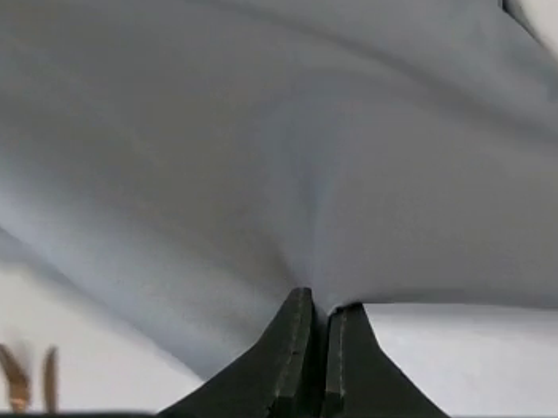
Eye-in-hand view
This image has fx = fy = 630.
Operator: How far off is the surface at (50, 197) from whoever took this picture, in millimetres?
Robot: 311 mm
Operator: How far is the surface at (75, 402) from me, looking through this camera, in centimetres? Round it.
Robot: 50 cm
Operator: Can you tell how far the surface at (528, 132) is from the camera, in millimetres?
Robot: 314 mm
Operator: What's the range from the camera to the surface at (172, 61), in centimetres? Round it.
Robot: 36 cm
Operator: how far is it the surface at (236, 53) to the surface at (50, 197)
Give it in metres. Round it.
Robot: 0.13 m
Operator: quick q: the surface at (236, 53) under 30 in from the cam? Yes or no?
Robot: Yes
